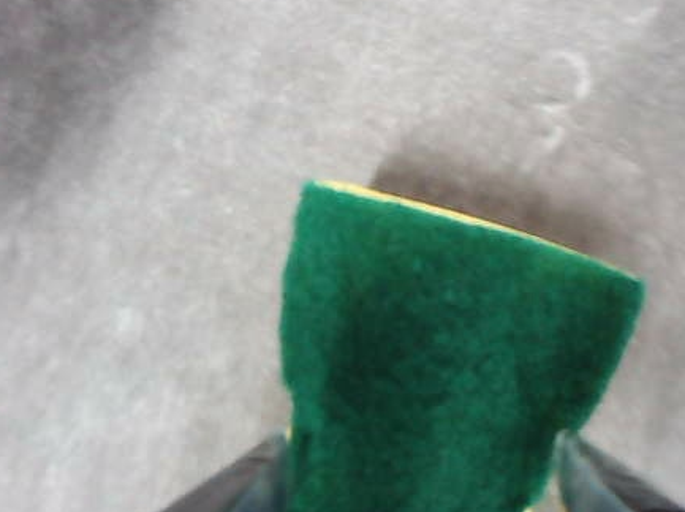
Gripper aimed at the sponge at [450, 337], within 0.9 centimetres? no
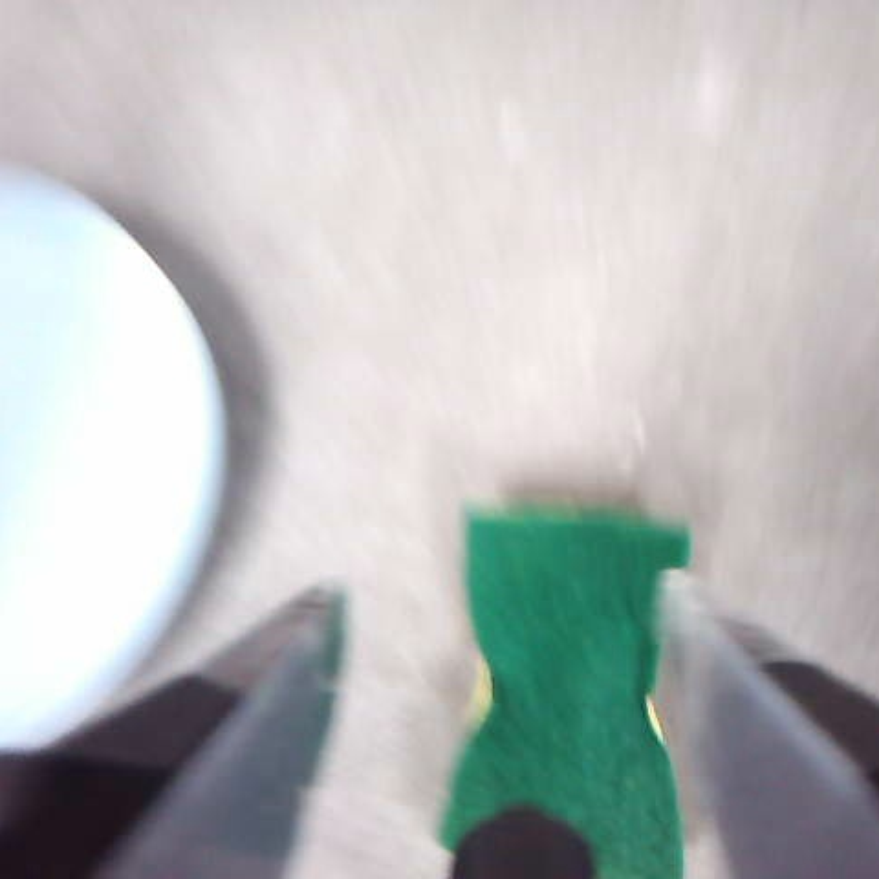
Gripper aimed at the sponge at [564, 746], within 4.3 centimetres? no
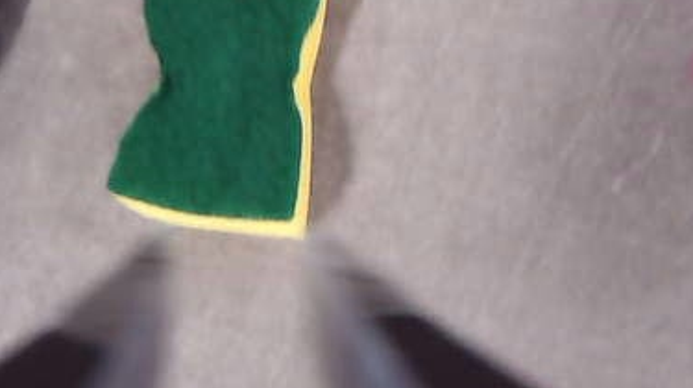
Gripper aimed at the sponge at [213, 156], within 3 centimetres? no
